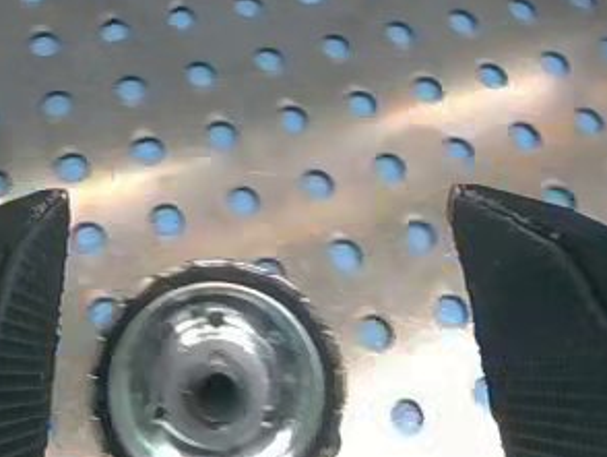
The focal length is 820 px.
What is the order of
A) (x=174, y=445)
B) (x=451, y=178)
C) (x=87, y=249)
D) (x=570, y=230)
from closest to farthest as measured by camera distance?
(x=570, y=230)
(x=174, y=445)
(x=87, y=249)
(x=451, y=178)

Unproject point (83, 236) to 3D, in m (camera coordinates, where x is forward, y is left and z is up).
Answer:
(0.203, 0.056, -0.002)

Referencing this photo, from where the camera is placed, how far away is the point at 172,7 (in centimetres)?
23.1

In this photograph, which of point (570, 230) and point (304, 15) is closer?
point (570, 230)

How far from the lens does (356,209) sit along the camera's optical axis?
0.719 ft

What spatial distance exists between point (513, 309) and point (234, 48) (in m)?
0.15

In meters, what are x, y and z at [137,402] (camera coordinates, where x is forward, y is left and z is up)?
(0.175, 0.036, -0.037)

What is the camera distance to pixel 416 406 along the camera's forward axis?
0.21m

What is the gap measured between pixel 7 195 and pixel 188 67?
0.203 feet

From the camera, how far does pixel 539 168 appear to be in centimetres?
23.4

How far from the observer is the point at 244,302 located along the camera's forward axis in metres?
0.18

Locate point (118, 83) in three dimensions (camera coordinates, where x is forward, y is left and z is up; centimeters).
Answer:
(21.9, 5.1, 4.0)

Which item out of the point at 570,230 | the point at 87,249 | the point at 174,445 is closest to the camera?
the point at 570,230

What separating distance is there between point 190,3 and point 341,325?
0.10 metres

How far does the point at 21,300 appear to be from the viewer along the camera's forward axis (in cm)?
7.8

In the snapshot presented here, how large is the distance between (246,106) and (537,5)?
98 millimetres

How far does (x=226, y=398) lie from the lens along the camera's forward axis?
0.18 m

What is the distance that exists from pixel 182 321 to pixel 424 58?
0.358 ft

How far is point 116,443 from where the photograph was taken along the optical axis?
176 mm

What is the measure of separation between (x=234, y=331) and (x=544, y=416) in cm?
10.2

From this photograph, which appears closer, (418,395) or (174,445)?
(174,445)

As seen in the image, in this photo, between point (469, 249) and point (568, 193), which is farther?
point (568, 193)

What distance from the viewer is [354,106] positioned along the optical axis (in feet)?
0.76
